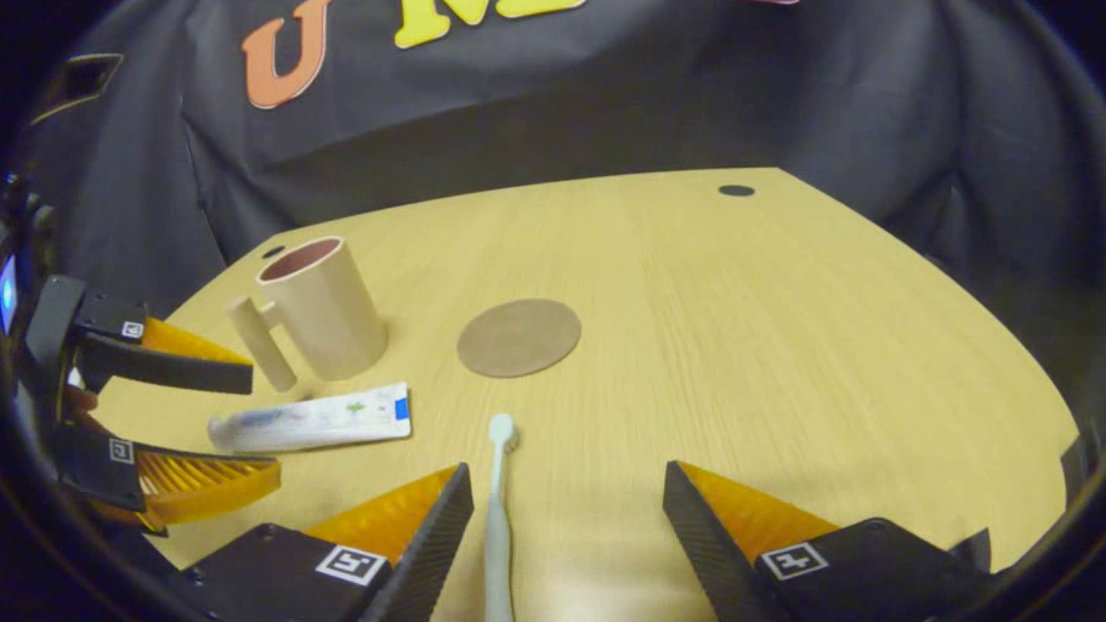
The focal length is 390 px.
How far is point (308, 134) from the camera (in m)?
0.587
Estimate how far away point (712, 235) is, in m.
0.383
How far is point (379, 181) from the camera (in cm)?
64.7
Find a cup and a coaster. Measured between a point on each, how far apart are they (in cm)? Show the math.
Cup: at (321, 305), depth ≈ 22.3 cm
Coaster: at (519, 337), depth ≈ 27.4 cm
Offset across the image ≈ 13.3 cm
Depth offset = 27.4 − 22.3 = 5.1 cm
Straight-line distance = √(offset across the image² + depth offset²) = √(13.3² + 5.1²) = 14.2 cm
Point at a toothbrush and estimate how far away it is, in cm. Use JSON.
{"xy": [500, 555], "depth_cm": 12.7}
